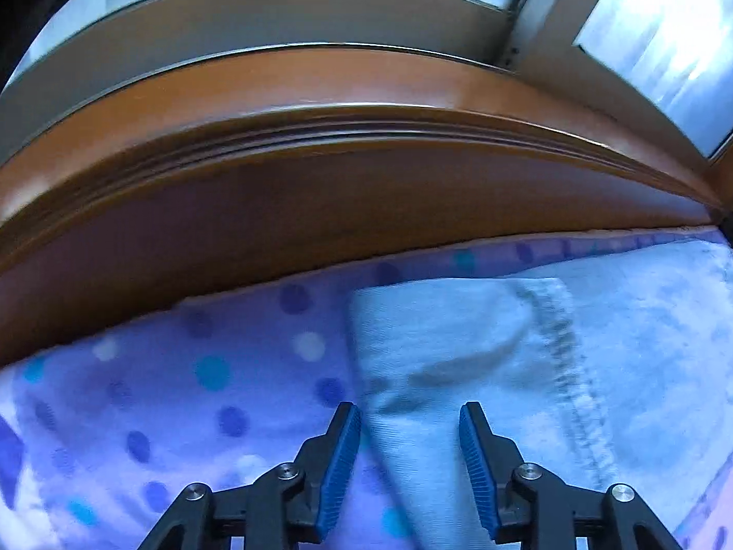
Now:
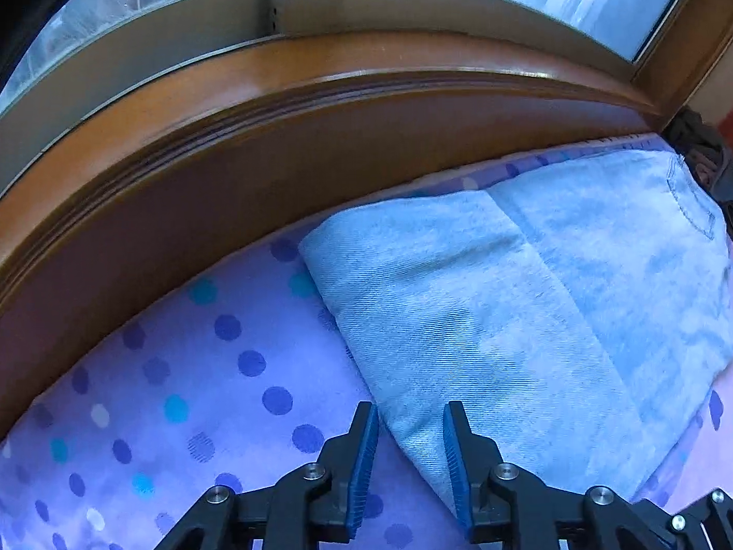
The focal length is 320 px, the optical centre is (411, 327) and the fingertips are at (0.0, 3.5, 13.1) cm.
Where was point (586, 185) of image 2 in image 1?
[656, 265]
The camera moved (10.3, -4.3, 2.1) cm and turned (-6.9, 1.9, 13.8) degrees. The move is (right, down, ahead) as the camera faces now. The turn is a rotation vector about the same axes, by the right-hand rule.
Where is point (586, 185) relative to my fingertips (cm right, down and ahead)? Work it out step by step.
In image 1: (656, 265)
Lens distortion: too large to triangulate
Depth ≈ 24.1 cm
Right of the camera ≈ 16.1 cm
Down from the camera ≈ -13.1 cm
From the fingertips = (right, down, depth) - fingertips = (16.1, -13.1, 24.1) - (0.0, 3.5, 13.1) = (16.1, -16.6, 11.0) cm
If I closed now, would that point be between the fingertips? no
